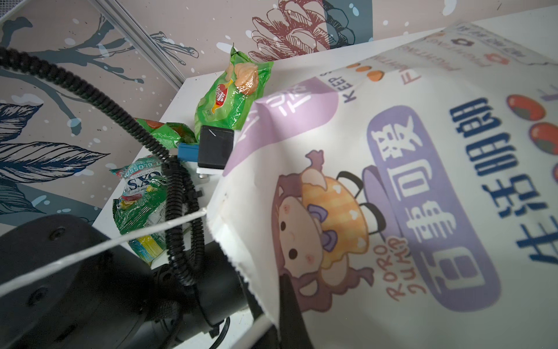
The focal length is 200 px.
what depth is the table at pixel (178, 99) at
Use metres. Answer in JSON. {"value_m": 0.633}
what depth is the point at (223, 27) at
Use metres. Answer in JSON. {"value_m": 0.493}
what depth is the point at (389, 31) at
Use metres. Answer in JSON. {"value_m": 0.373}
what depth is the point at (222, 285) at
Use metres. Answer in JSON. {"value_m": 0.144}
